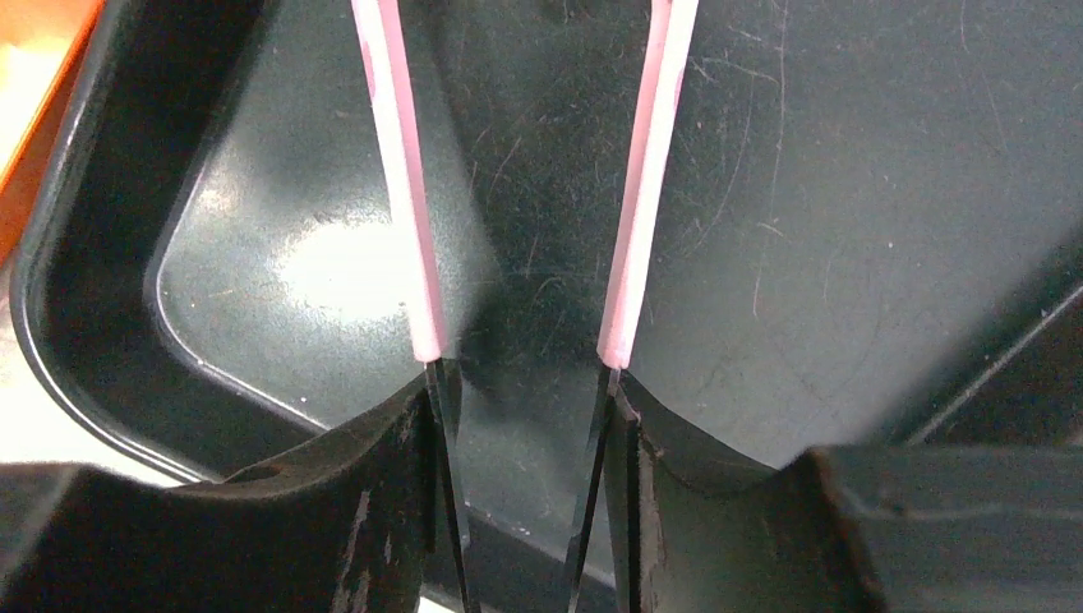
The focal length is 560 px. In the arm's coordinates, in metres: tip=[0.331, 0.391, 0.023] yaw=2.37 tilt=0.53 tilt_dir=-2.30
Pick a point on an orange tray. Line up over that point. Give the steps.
Orange tray: pixel (46, 26)
Spot straight below the gripper: (532, 359)
Gap right in the image ~ -0.108 m
Gap up in the image ~ 0.086 m
Image right, in the arm's axes = (cos(yaw), sin(yaw)) = (cos(2.37), sin(2.37)) = (-0.717, 0.697)
Image up, in the arm's axes = (-sin(yaw), cos(yaw)) = (-0.697, -0.717)
Move = gap right * image right + gap up * image up = -0.108 * (-0.717, 0.697) + 0.086 * (-0.697, -0.717) = (0.017, -0.137) m
New position = tip + move = (0.331, 0.391) + (0.017, -0.137) = (0.348, 0.254) m
Distance to move = sqrt(0.017**2 + (-0.137)**2) = 0.138 m
Lined up before moving (within 0.02 m)? 0.138 >= 0.02, so no
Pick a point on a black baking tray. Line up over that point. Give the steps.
Black baking tray: pixel (862, 305)
Spot straight below the gripper: (532, 359)
Gap right in the image ~ 0.092 m
Gap up in the image ~ 0.016 m
Image right, in the arm's axes = (cos(yaw), sin(yaw)) = (cos(2.37), sin(2.37)) = (-0.717, 0.697)
Image up, in the arm's axes = (-sin(yaw), cos(yaw)) = (-0.697, -0.717)
Move = gap right * image right + gap up * image up = 0.092 * (-0.717, 0.697) + 0.016 * (-0.697, -0.717) = (-0.077, 0.053) m
New position = tip + move = (0.331, 0.391) + (-0.077, 0.053) = (0.254, 0.444) m
Distance to move = sqrt((-0.077)**2 + 0.053**2) = 0.093 m
Lined up before moving (within 0.02 m)? 0.093 >= 0.02, so no
